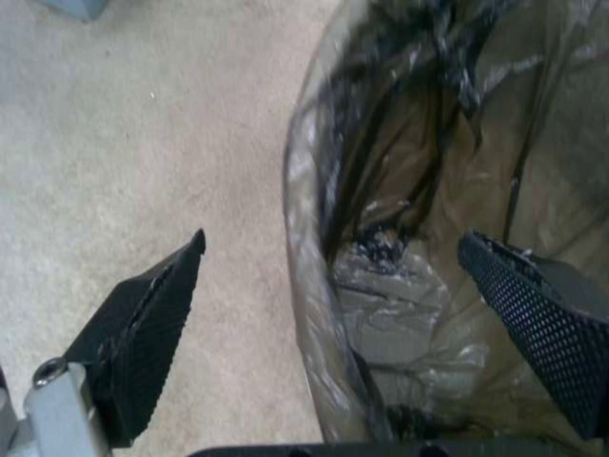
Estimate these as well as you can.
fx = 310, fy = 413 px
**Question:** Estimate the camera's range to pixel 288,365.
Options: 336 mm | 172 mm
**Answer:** 336 mm

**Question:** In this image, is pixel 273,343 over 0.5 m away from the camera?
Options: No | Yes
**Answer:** No

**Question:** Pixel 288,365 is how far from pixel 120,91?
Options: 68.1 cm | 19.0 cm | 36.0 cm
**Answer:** 36.0 cm

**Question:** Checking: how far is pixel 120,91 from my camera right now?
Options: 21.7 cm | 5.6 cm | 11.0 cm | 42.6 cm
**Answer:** 42.6 cm

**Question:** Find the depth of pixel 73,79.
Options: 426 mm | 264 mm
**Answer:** 426 mm

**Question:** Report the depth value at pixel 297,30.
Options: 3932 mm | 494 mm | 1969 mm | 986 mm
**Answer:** 494 mm

